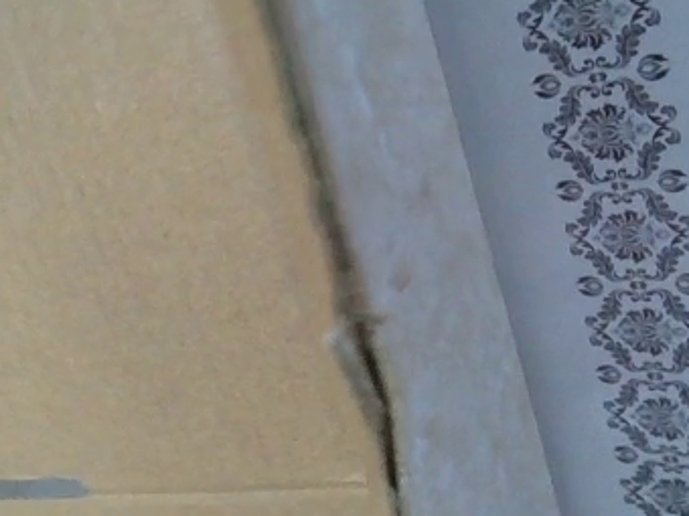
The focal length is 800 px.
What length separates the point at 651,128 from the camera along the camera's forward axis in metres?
0.395

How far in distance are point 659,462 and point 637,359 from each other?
0.244 feet

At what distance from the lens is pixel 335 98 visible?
1.149ft

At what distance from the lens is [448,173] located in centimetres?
41.8

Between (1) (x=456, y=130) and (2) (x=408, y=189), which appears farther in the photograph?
(1) (x=456, y=130)

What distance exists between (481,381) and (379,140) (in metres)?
0.151

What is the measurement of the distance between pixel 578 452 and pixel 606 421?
0.110 ft

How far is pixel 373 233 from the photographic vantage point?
36.8 centimetres

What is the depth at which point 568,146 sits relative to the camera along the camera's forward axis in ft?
1.392

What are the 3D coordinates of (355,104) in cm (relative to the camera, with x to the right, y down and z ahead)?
(0.5, -6.9, 36.0)

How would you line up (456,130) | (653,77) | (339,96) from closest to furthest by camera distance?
(339,96), (653,77), (456,130)

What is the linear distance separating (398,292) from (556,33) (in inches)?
6.11

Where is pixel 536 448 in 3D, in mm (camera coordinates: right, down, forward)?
(119, 118, 486)

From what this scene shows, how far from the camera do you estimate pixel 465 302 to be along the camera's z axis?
42.7cm

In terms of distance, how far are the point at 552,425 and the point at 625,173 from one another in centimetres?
18.1

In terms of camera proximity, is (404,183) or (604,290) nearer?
(404,183)

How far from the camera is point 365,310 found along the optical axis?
36.1 cm

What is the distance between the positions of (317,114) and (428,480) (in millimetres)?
190

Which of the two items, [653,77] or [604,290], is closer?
[653,77]

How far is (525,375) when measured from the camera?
1.633ft

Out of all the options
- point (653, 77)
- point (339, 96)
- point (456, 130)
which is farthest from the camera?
point (456, 130)

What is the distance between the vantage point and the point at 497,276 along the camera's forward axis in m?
0.477

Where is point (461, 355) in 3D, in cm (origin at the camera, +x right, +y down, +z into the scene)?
(6.2, 5.2, 42.2)
